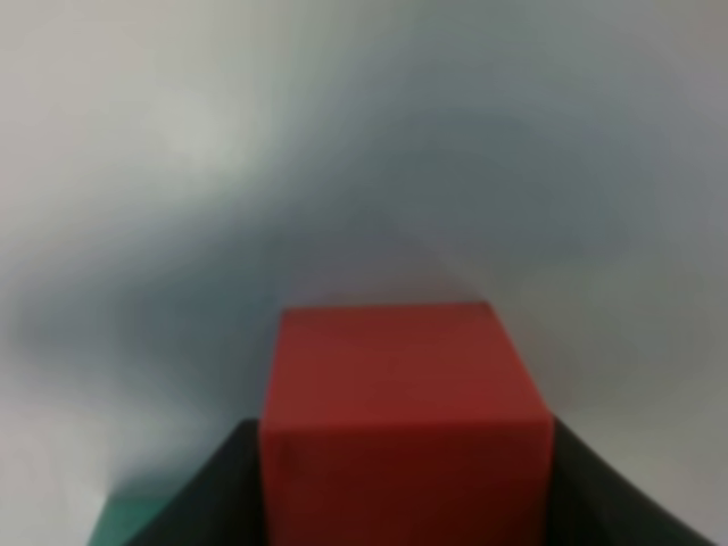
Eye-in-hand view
- The spot at pixel (107,112) or the red cube near (404,427): which one is farther away from the camera?
- the spot at pixel (107,112)
- Which is the more distant of the spot at pixel (507,474) and the spot at pixel (146,329)?
- the spot at pixel (146,329)
- Please tell me the depth of the spot at pixel (536,451) as seen from the camera.
- 4.0 in
